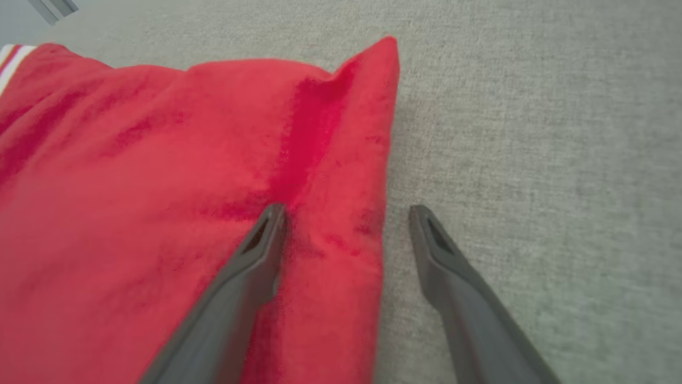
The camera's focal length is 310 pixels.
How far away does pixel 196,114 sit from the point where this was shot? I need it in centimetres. Somewhere near 12.4 cm.
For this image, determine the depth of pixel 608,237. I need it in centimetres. The depth is 8.4 cm.
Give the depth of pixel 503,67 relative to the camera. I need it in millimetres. About 134 mm from the camera.
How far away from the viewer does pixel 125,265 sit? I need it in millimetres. It's 99 mm away.
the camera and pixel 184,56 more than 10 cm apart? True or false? true
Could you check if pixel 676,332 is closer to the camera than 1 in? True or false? false
